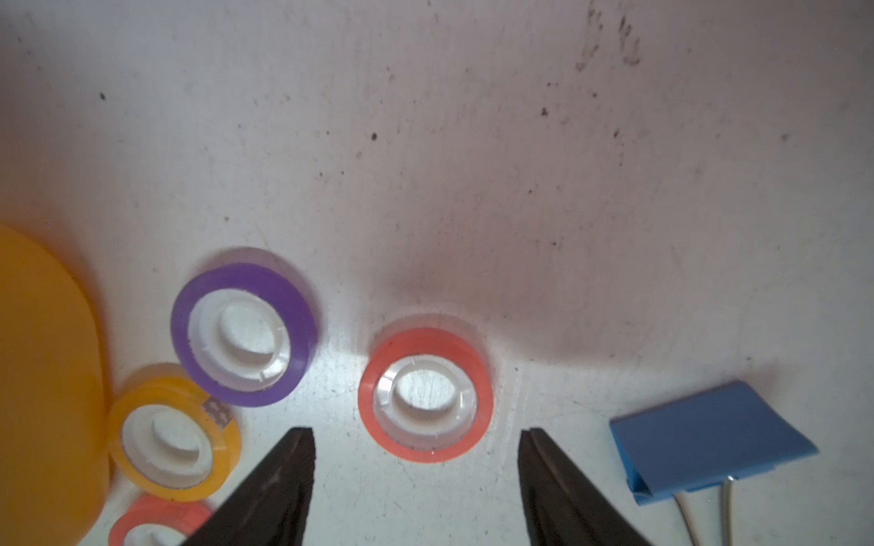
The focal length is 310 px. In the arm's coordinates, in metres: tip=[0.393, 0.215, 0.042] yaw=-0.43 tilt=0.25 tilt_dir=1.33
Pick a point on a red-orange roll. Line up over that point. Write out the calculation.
Red-orange roll: pixel (425, 341)
Going straight down, the gripper lands at: (431, 387)
Offset right in the image ≈ -0.002 m
Offset up in the image ≈ 0.022 m
Image right, in the arm's axes = (cos(yaw), sin(yaw)) = (cos(-0.43), sin(-0.43)) = (0.909, -0.417)
Image up, in the arm's axes = (-sin(yaw), cos(yaw)) = (0.417, 0.909)
Move = offset right · image right + offset up · image up = -0.002 · (0.909, -0.417) + 0.022 · (0.417, 0.909) = (0.007, 0.021) m
Goal = tip + move = (0.393, 0.215) + (0.007, 0.021) = (0.400, 0.236) m
Length of the move = √(0.007² + 0.021²) = 0.022 m
Lined up to begin with (within 0.02 m)? 0.022 ≥ 0.02, so no
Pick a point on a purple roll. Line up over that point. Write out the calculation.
Purple roll: pixel (244, 278)
Going straight down, the gripper lands at: (431, 387)
Offset right in the image ≈ -0.069 m
Offset up in the image ≈ 0.044 m
Image right, in the arm's axes = (cos(yaw), sin(yaw)) = (cos(-0.43), sin(-0.43)) = (0.909, -0.417)
Image up, in the arm's axes = (-sin(yaw), cos(yaw)) = (0.417, 0.909)
Move = offset right · image right + offset up · image up = -0.069 · (0.909, -0.417) + 0.044 · (0.417, 0.909) = (-0.044, 0.069) m
Goal = tip + move = (0.393, 0.215) + (-0.044, 0.069) = (0.349, 0.284) m
Length of the move = √((-0.044)² + 0.069²) = 0.082 m
Lined up to begin with (within 0.02 m)? 0.082 ≥ 0.02, so no
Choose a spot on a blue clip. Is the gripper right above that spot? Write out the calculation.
Blue clip: pixel (710, 435)
Going straight down, the gripper lands at: (431, 387)
Offset right in the image ≈ 0.099 m
Offset up in the image ≈ -0.005 m
Image right, in the arm's axes = (cos(yaw), sin(yaw)) = (cos(-0.43), sin(-0.43)) = (0.909, -0.417)
Image up, in the arm's axes = (-sin(yaw), cos(yaw)) = (0.417, 0.909)
Move = offset right · image right + offset up · image up = 0.099 · (0.909, -0.417) + (-0.005) · (0.417, 0.909) = (0.088, -0.046) m
Goal = tip + move = (0.393, 0.215) + (0.088, -0.046) = (0.481, 0.169) m
Length of the move = √(0.088² + (-0.046)²) = 0.099 m
Lined up (within 0.02 m)? 0.099 ≥ 0.02, so no
